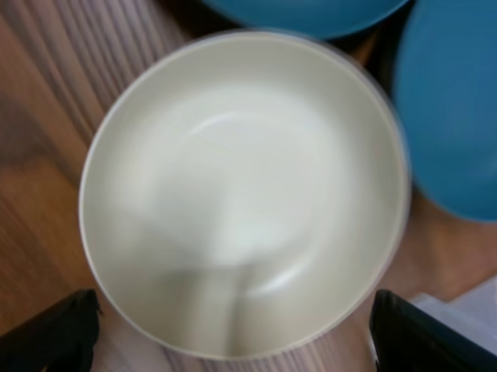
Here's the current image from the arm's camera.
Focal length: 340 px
The depth of the cream bowl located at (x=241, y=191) is 247 millimetres.
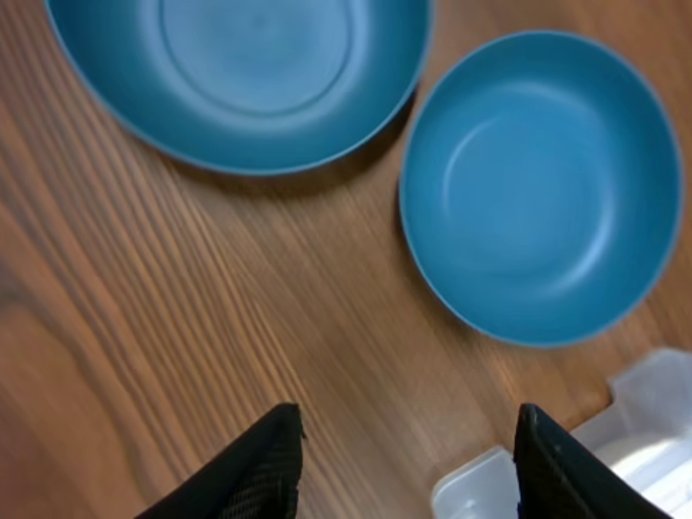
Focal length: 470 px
The depth of the larger blue bowl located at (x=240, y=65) is 295 millimetres.
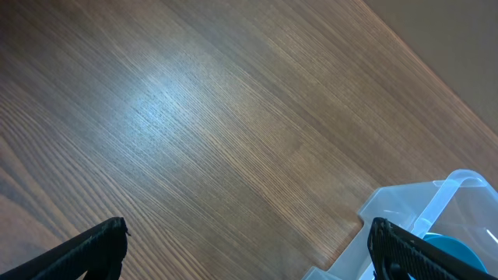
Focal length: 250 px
The depth of the container located at (x=405, y=206) is 361 millimetres.
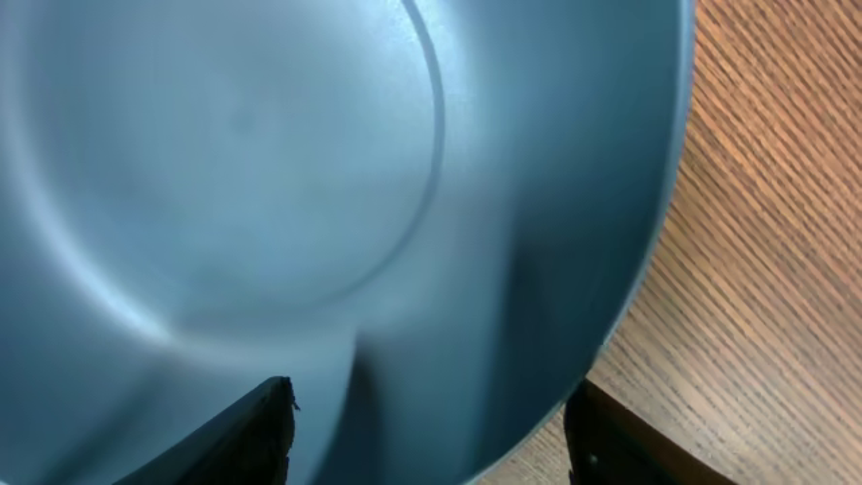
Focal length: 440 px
The depth of the blue bowl located at (x=337, y=202) is 129 millimetres.
